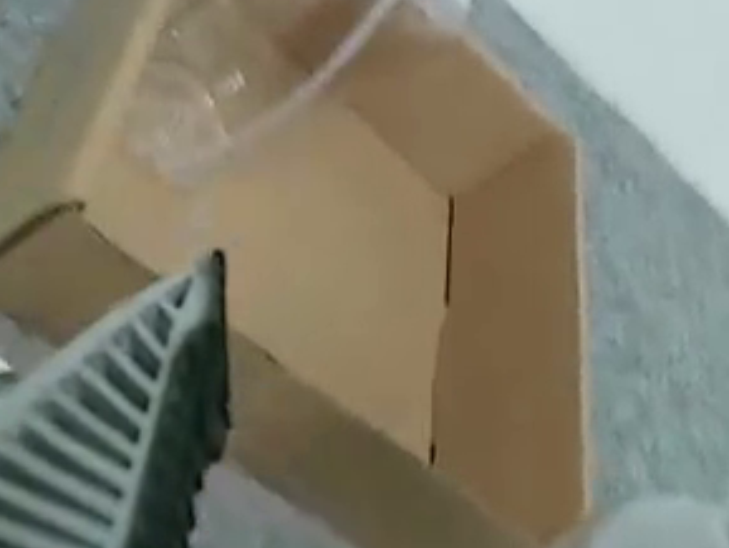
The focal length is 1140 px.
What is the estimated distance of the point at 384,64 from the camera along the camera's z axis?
350 mm

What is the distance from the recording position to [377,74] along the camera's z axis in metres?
0.353

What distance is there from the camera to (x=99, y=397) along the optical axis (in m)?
0.108

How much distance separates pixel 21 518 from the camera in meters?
0.094

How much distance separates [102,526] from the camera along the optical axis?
0.314 ft

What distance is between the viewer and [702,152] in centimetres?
57.4

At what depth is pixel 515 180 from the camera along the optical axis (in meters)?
0.376
